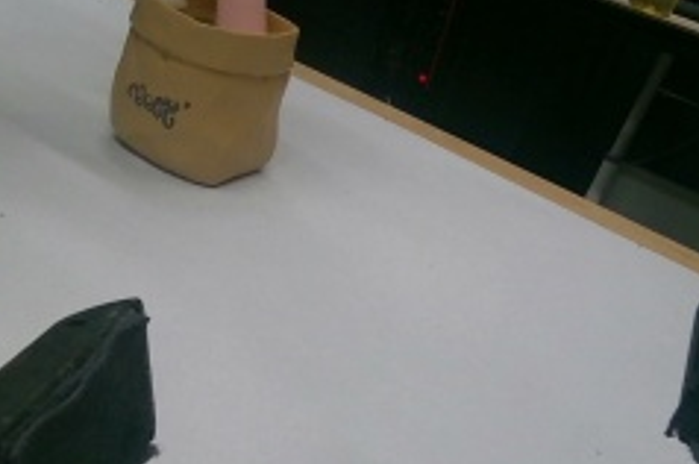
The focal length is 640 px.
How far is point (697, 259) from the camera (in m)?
0.470
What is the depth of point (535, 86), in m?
1.656
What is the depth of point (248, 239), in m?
0.287
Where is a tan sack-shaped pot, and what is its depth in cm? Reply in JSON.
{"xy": [198, 89], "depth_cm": 28.9}
